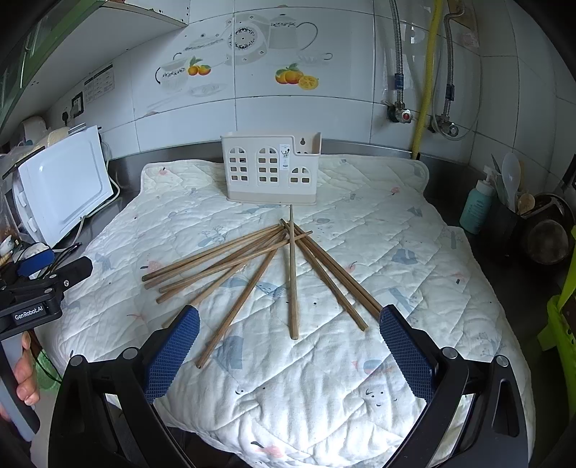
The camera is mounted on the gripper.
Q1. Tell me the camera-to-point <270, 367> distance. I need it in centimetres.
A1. 18.5

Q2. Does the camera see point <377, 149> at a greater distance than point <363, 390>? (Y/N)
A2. Y

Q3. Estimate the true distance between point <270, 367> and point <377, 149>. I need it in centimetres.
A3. 49.9

